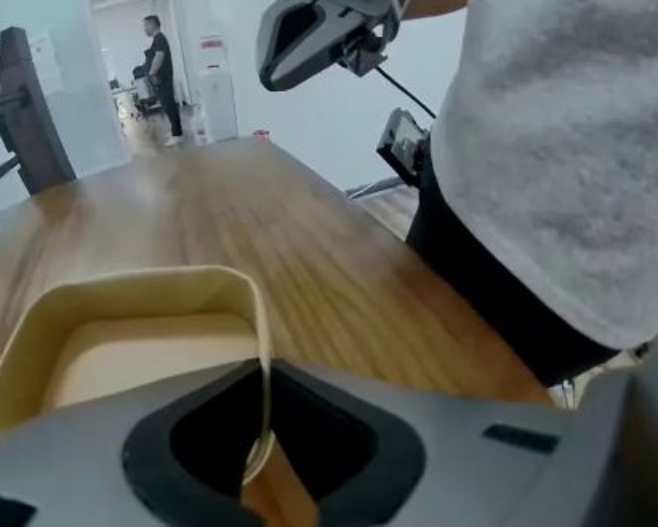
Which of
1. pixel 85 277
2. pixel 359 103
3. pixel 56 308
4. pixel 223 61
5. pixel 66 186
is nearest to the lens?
pixel 56 308

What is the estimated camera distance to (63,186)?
11.95 inches

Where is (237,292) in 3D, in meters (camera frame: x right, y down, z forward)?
(-0.056, 0.019, 0.144)

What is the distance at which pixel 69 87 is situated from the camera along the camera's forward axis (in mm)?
1183

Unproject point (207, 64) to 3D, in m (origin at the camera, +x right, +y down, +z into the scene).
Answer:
(-0.967, -1.755, 1.514)

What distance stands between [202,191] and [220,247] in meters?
0.14

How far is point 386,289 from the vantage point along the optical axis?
0.769ft

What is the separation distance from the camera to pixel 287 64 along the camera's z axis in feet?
0.52

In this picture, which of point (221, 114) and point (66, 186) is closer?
point (66, 186)

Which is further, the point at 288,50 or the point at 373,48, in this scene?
the point at 373,48

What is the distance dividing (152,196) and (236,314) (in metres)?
0.29

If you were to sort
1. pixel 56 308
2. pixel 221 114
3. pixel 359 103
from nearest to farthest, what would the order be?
pixel 56 308 → pixel 359 103 → pixel 221 114

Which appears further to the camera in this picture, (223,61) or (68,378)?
(223,61)

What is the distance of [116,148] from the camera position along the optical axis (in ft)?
6.38

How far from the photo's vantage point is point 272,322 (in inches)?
7.56

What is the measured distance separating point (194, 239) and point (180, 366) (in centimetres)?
15.8

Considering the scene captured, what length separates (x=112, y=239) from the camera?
8.87 inches

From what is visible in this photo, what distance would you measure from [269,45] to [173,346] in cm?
25.7

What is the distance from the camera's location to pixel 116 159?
2.02 meters

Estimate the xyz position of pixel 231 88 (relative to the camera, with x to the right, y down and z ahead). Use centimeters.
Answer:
(-82.7, -163.3, 177.1)

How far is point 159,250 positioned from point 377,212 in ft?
6.08

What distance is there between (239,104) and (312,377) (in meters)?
2.51

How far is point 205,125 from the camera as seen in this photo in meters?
1.88
